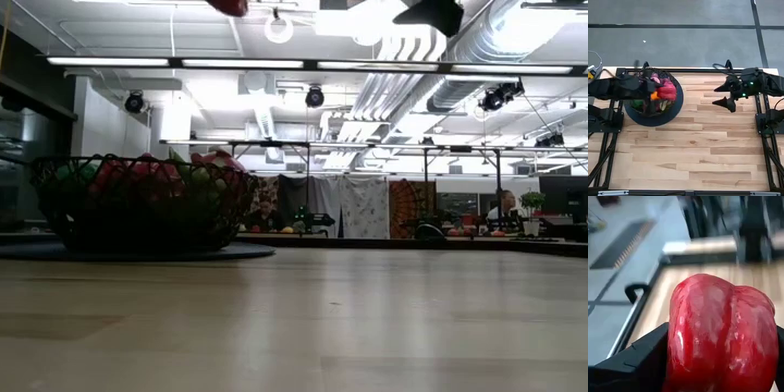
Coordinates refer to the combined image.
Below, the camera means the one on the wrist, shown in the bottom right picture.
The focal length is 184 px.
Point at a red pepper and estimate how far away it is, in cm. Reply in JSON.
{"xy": [723, 337], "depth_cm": 7.7}
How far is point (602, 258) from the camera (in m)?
2.702
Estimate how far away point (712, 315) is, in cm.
7.9
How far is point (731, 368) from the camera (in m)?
0.075
